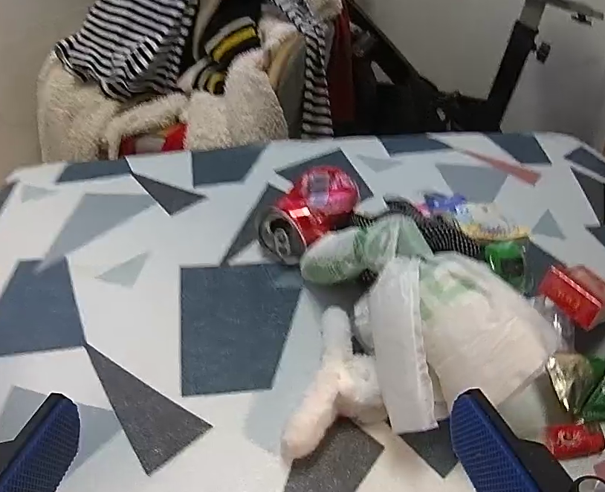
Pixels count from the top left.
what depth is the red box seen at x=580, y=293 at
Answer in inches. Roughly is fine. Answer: around 12 in
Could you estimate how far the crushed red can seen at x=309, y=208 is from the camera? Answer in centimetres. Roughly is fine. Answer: around 40 cm
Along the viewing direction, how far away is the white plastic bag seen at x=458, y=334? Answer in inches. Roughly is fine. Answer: around 9 in
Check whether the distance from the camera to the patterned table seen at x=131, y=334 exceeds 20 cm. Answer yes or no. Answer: yes
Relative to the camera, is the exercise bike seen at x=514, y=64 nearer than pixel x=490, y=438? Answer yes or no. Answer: no
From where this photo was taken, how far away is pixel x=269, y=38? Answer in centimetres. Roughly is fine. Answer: around 74 cm
